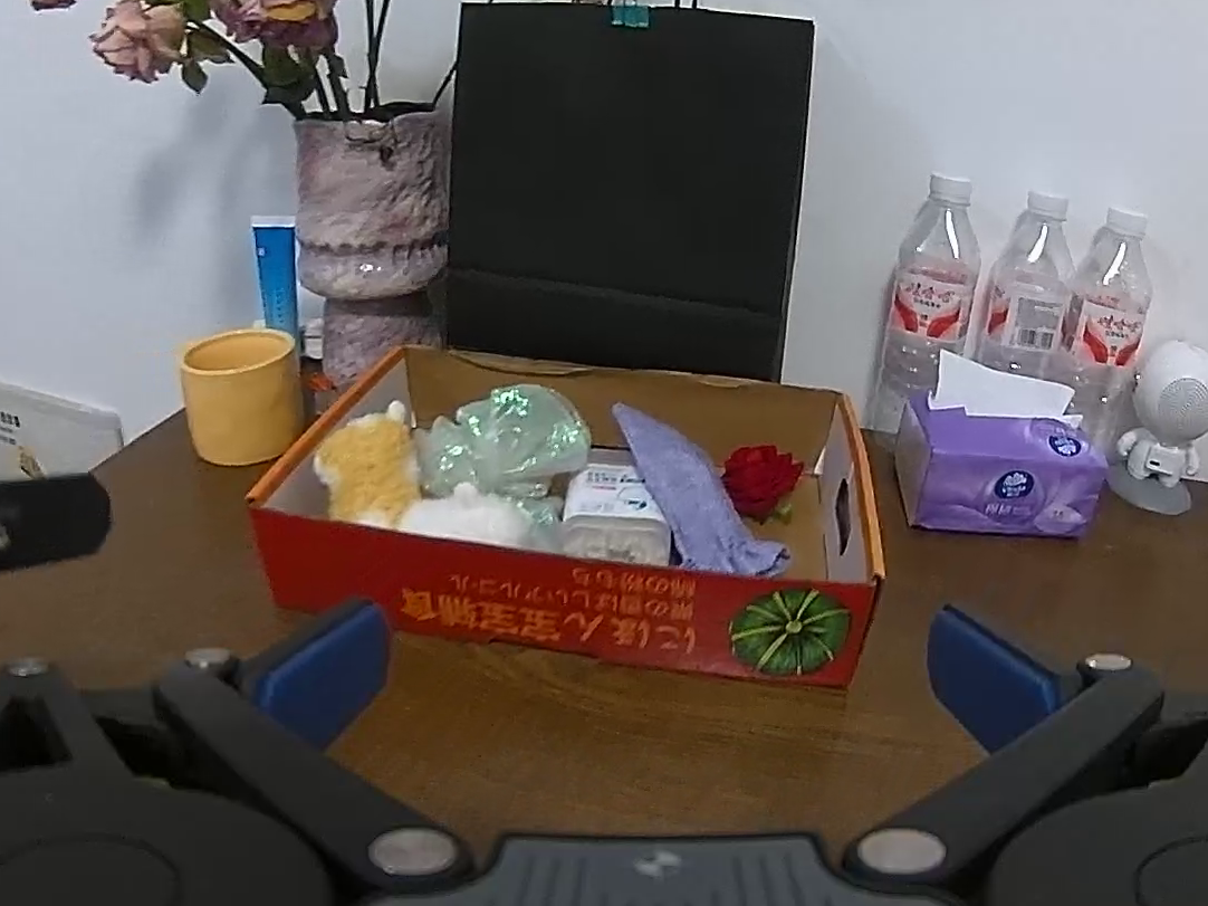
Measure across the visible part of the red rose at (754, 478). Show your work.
True size ≈ 5.0 cm
Edge pixels: (723, 461), (789, 498)
Size in pixels = √((789 − 723)² + (498 − 461)²) = 76 px
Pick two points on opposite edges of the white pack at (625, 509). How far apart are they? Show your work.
True size ≈ 5.7 cm
Edge pixels: (562, 500), (661, 514)
Size in pixels = √((661 − 562)² + (514 − 500)²) = 100 px
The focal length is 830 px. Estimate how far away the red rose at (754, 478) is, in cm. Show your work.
Distance from the camera = focal length × true size ÷ size in pixels = 830 × 5.0 ÷ 76 = 54.6 cm
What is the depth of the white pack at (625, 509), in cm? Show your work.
Distance from the camera = focal length × true size ÷ size in pixels = 830 × 5.7 ÷ 100 = 47.3 cm
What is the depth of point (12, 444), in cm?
103.5
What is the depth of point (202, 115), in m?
0.740
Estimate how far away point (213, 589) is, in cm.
43.7
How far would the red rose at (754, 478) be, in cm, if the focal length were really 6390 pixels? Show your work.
Distance from the camera = focal length × true size ÷ size in pixels = 6390 × 5.0 ÷ 76 = 420.4 cm
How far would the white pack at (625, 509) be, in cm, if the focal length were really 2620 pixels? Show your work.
Distance from the camera = focal length × true size ÷ size in pixels = 2620 × 5.7 ÷ 100 = 149.3 cm
